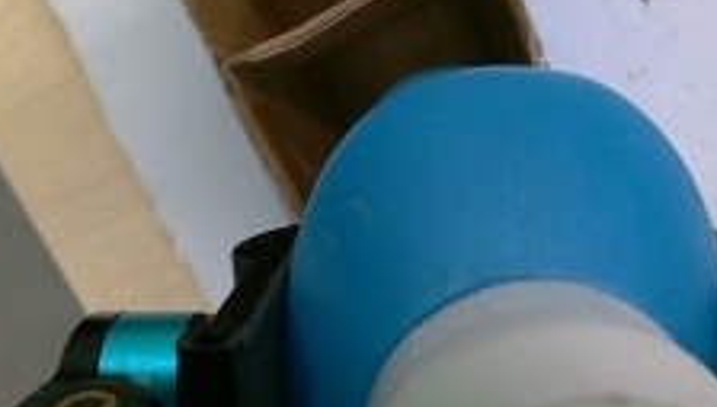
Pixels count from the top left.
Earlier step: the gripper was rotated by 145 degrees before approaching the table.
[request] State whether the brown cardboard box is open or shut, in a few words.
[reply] It is open
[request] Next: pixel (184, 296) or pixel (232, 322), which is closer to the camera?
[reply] pixel (232, 322)
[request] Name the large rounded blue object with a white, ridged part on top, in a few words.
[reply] A plastic bottle with a cap
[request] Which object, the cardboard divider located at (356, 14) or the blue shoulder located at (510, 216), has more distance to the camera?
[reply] the cardboard divider
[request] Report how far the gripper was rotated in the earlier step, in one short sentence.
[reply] The gripper was rotated by 145 degrees.
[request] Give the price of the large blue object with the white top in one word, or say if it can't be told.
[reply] Unknown
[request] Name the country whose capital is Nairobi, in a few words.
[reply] Kenya
